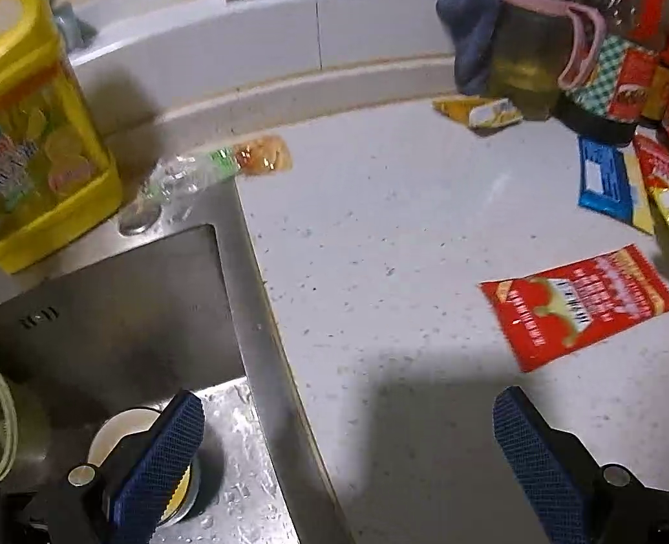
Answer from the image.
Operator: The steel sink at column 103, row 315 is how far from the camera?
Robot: approx. 29.9 cm
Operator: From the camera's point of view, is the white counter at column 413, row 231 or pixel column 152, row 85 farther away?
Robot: pixel column 152, row 85
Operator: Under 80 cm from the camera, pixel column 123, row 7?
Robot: yes
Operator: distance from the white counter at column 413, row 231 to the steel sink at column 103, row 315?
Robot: approx. 26.1 cm
